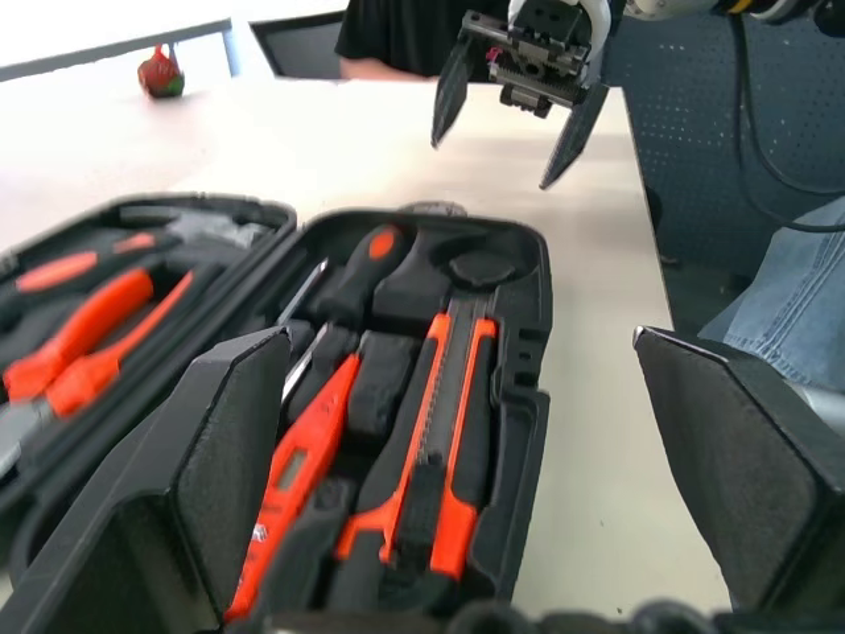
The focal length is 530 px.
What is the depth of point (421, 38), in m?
0.90
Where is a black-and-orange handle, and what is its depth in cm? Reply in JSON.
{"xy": [367, 544], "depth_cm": 15.5}
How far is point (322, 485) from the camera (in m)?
0.17
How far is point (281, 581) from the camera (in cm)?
14.0
